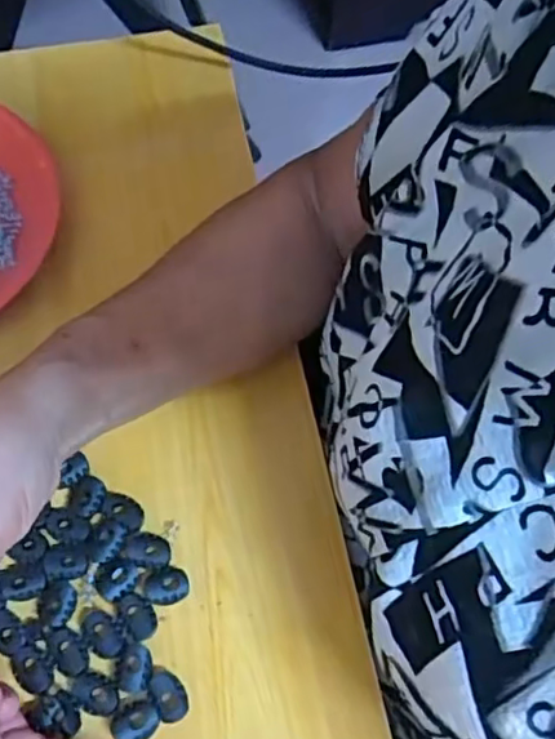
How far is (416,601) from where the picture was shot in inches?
10.73

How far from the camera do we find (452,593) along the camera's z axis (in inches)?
10.20

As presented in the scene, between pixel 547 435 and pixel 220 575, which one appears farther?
pixel 220 575

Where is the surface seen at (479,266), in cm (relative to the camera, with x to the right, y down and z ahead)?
(6.3, -3.3, 25.1)

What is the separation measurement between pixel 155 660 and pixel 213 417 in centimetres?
12.6

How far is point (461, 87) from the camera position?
0.887ft

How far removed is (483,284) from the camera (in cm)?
24.1

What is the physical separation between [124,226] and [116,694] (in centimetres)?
27.3

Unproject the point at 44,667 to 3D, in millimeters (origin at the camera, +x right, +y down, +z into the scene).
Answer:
(-110, 140, 335)

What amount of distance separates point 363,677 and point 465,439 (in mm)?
161

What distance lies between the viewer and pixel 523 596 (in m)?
0.243

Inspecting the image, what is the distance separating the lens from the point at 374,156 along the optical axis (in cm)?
32.2

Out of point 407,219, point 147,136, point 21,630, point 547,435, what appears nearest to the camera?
point 547,435

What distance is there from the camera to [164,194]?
0.475m

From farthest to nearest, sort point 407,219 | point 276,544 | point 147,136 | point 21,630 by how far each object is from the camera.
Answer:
point 147,136 → point 276,544 → point 21,630 → point 407,219

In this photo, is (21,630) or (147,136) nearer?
(21,630)

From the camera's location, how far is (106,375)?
0.304 m

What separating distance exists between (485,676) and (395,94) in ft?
0.723

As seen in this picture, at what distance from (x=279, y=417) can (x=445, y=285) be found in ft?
0.519

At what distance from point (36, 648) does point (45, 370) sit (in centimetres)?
14.5

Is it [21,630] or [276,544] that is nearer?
[21,630]

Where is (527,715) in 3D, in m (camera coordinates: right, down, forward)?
(0.075, 0.106, 0.239)

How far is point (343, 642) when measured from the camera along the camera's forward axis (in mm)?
362
